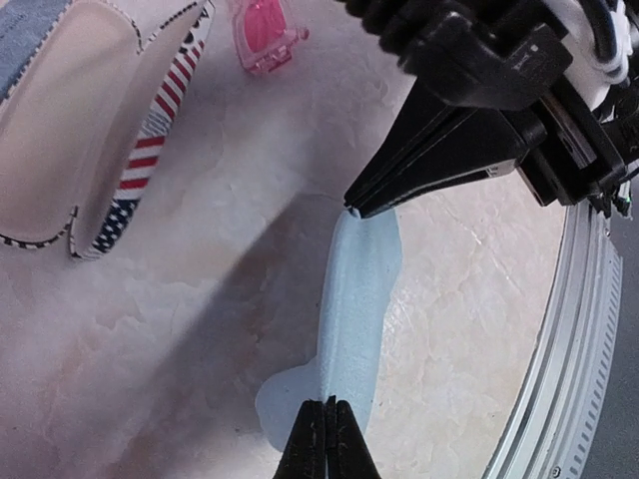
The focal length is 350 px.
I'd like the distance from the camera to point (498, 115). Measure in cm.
Depth: 10.4 cm.

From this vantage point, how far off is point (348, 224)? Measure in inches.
5.9 in, roughly.

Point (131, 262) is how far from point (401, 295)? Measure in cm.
My estimate is 14.8 cm.

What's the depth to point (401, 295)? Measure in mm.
About 200 mm.

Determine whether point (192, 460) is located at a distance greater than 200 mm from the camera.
No.

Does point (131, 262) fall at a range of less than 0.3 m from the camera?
Yes.

